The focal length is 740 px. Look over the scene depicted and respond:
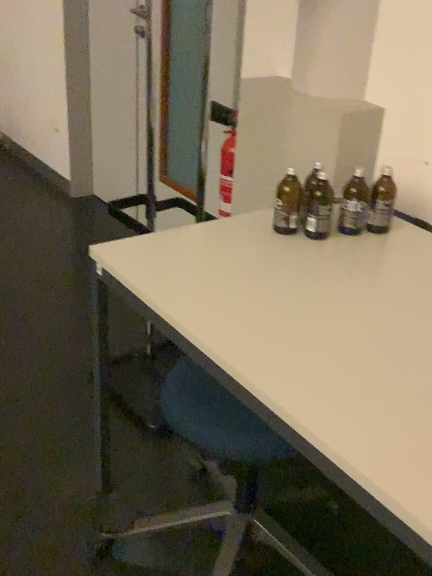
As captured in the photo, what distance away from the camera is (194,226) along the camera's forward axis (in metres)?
1.85

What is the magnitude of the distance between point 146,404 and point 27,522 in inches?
22.2

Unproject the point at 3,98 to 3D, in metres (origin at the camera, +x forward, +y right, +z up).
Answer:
(4.39, -1.26, 1.12)

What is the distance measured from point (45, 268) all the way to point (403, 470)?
7.83 feet

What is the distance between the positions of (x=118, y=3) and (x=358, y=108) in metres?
1.75

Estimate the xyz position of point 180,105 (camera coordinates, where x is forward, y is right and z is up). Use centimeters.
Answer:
(314, -15, 78)

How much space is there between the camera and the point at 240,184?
7.97ft

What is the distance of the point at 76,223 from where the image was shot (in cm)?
368

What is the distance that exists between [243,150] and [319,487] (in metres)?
1.07

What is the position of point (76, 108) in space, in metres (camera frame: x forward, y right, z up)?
(3.83, -0.72, 0.93)

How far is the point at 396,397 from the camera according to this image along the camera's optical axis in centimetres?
121

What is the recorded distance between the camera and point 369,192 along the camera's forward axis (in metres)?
1.87

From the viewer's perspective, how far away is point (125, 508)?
6.38ft

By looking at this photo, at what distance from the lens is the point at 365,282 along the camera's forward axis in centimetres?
160

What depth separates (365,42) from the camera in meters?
2.03

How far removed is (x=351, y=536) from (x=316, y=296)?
754mm

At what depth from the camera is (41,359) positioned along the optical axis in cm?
256

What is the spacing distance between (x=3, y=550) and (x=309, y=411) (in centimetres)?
102
